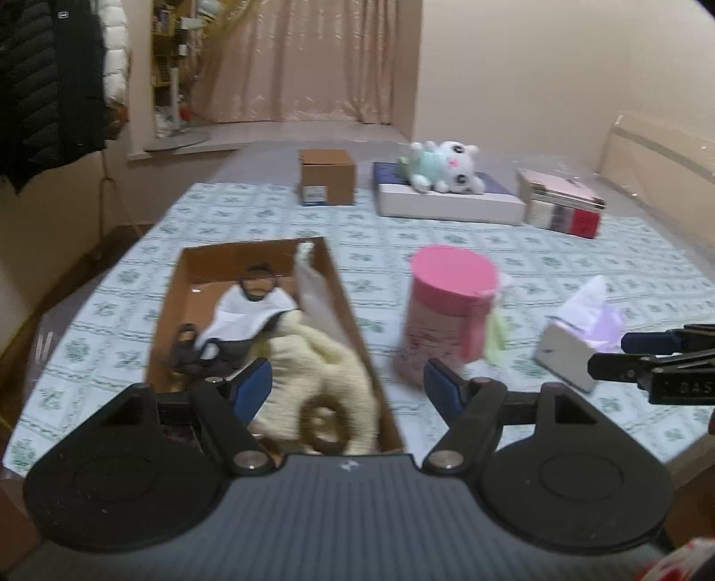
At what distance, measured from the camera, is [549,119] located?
1403mm

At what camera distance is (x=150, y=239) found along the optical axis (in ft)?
1.92

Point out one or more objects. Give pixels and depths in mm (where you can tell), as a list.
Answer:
- cream plush [321,358]: 302 mm
- white cloth [250,313]
- flat box [447,205]: 722 mm

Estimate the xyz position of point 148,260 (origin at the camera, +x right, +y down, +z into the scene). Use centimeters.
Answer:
(-36.4, -3.9, 52.6)

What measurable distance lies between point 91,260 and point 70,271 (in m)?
0.18

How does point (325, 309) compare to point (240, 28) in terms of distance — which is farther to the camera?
point (240, 28)

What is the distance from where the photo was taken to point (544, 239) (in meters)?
0.69

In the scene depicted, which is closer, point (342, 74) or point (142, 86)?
point (142, 86)

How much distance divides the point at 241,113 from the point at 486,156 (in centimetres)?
164.9

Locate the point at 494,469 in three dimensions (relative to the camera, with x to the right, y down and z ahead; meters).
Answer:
(0.028, 0.036, 0.052)

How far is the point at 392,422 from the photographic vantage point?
252mm

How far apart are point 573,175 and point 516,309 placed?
1342 millimetres

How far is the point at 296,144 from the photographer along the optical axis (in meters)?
1.31

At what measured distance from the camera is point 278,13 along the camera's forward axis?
1.65 metres

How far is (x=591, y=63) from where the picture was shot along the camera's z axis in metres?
1.18

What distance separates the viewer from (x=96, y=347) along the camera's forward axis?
1.145 ft

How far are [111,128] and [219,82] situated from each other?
1.33 m

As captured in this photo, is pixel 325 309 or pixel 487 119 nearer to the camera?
pixel 325 309
